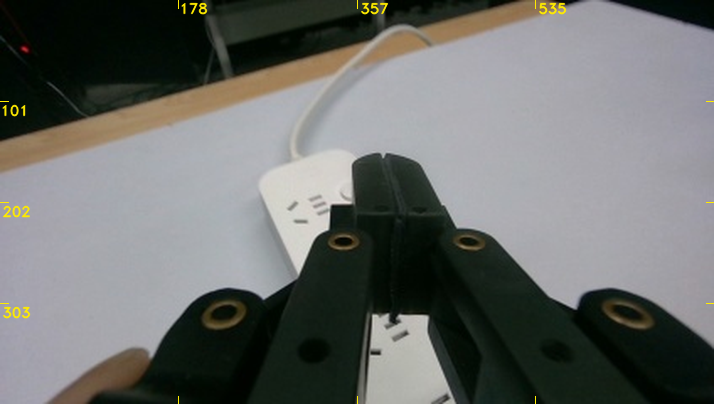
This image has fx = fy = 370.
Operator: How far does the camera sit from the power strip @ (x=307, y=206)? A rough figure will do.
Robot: roughly 221 mm
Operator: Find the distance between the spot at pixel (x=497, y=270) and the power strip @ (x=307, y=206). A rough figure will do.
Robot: roughly 163 mm
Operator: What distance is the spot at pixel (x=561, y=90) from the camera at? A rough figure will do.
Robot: roughly 362 mm
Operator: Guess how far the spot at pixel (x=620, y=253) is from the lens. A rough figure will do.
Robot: roughly 222 mm
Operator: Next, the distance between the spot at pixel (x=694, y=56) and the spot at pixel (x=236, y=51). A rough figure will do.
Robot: roughly 1895 mm
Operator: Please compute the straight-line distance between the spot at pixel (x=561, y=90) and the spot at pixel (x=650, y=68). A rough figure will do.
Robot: roughly 113 mm
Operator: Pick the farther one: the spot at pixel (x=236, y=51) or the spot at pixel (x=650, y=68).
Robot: the spot at pixel (x=236, y=51)
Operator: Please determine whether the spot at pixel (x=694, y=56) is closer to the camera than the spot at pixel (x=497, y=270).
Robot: no
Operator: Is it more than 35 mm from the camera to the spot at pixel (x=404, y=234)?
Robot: yes
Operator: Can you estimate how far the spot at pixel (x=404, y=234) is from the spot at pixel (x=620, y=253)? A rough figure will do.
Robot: roughly 206 mm
